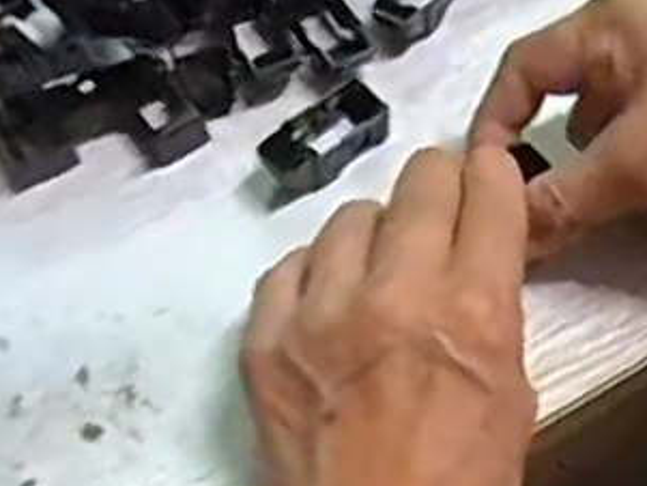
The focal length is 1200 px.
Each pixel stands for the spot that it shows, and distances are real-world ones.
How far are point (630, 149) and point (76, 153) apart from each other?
209 millimetres

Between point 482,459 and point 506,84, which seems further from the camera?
point 506,84

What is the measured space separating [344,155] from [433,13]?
0.242 feet

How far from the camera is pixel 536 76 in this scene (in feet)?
1.312

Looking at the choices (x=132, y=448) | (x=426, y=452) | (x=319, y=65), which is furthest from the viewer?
(x=319, y=65)

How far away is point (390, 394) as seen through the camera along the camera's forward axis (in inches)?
13.27

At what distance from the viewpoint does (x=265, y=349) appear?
36.0cm

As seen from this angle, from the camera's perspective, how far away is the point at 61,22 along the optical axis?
0.477m

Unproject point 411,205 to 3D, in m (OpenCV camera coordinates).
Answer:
(0.029, -0.012, 0.392)

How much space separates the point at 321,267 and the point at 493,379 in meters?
0.072

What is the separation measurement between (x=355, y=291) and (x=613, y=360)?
0.101 metres

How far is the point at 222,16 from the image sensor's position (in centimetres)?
47.0

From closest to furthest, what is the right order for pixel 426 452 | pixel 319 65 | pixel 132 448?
pixel 426 452, pixel 132 448, pixel 319 65

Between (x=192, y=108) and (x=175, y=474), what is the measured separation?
0.143 m

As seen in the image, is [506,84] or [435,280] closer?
[435,280]

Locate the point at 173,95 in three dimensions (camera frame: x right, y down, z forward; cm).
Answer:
(-5.7, -5.6, 46.1)

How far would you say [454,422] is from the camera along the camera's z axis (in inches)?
13.15

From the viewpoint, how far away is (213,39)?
0.470 meters

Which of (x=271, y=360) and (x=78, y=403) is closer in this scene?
(x=271, y=360)

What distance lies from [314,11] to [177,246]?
0.363 feet

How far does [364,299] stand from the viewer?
1.146 feet

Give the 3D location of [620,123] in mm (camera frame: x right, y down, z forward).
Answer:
(94, -38, 373)

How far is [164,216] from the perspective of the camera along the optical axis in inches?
17.59
